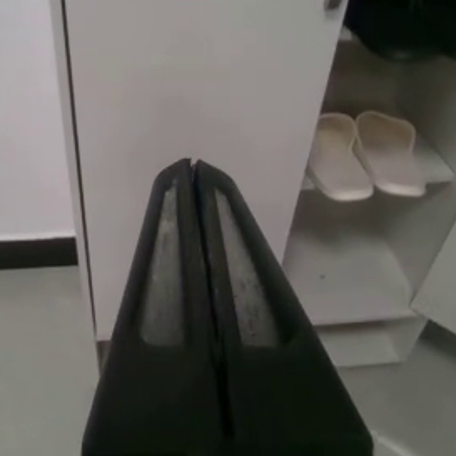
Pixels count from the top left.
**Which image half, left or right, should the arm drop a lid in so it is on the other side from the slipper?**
Left.

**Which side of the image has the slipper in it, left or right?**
Right.

